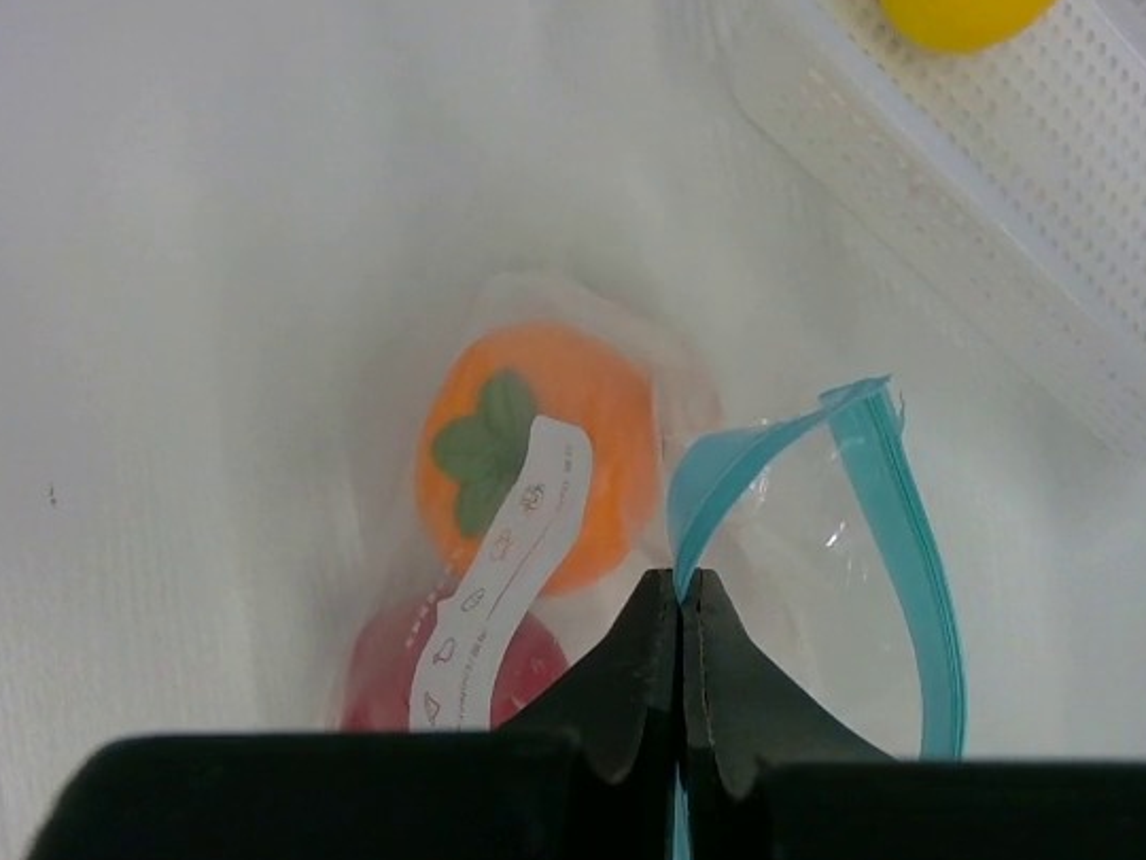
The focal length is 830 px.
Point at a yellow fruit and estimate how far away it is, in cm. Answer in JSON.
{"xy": [941, 11], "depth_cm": 33.5}
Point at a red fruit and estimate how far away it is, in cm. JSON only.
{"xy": [383, 663], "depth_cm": 29.2}
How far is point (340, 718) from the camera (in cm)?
28.9
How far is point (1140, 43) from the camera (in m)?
0.431
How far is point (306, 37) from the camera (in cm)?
29.1
